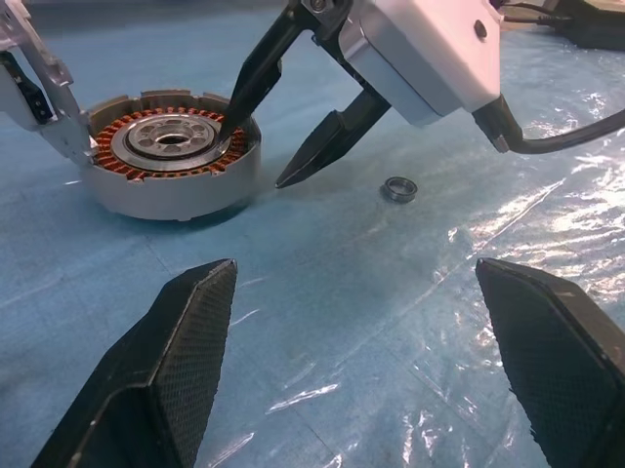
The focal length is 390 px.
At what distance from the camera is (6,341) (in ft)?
0.455

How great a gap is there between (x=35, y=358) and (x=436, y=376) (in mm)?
149

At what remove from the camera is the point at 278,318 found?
0.159 m

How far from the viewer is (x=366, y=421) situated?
0.134 metres

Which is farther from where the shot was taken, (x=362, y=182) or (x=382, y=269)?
(x=362, y=182)

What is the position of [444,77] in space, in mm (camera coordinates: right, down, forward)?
(36, -45, 106)

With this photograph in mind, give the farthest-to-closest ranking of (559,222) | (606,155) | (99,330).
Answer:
(606,155)
(559,222)
(99,330)

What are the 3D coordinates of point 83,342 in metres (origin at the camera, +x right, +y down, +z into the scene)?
(-0.086, 0.039, 0.141)

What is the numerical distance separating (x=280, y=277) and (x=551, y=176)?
21.5 cm

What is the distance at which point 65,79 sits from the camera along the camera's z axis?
0.119m

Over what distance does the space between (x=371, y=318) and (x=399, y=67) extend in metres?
0.101

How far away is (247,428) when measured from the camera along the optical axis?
0.417ft

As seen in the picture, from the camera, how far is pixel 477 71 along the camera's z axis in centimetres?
10.4

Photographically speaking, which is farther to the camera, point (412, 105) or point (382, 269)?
point (382, 269)

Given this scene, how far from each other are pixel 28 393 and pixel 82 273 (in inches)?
2.09

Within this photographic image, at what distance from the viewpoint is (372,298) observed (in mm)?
173

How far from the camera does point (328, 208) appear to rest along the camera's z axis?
21.7 centimetres

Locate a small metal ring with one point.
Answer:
(397,188)
